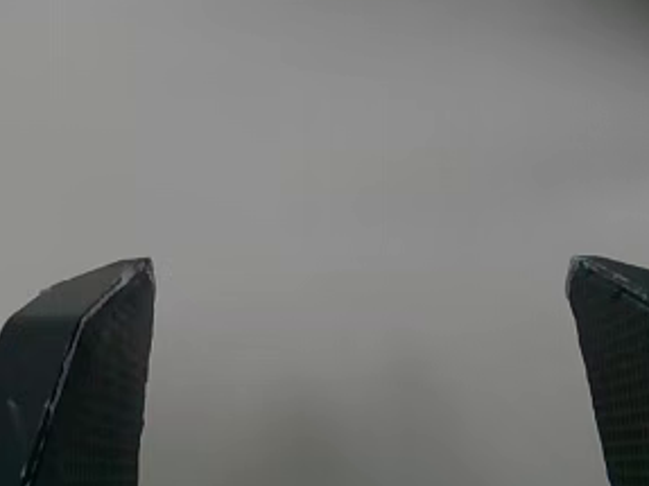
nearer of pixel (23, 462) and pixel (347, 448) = Pixel (23, 462).
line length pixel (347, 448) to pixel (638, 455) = 0.044 meters.
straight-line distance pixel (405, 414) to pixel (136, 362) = 0.047 meters.
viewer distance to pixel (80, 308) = 0.079 meters.
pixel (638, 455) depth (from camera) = 0.089 meters.
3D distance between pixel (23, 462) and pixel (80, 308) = 0.019 meters.
